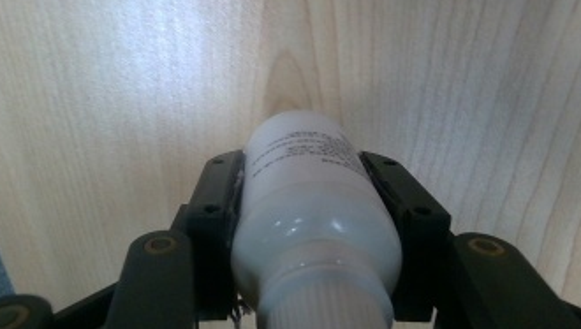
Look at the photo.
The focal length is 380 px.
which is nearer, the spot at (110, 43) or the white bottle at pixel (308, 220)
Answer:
white bottle at pixel (308, 220)
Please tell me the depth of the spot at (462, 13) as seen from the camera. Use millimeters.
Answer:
120
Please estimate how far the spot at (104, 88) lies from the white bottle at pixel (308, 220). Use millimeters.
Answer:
96
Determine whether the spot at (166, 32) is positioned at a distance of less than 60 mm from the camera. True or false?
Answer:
false
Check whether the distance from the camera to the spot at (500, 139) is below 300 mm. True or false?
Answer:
true
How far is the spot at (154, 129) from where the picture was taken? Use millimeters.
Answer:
134
